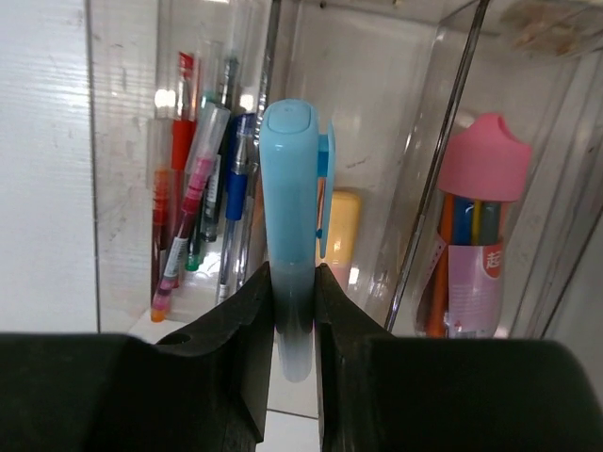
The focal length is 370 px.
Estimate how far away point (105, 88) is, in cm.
22.0
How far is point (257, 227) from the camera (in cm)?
23.7
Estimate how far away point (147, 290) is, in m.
0.266
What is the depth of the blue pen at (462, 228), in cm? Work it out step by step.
Physical span ≈ 2.5 cm
Edges: (461, 245), (464, 198)
Span in pixels = √((464 − 461)² + (245 − 198)²) = 47 px
Distance from the camera = focal length × physical span ÷ span in pixels = 370 × 2.5 ÷ 47 = 19.7 cm
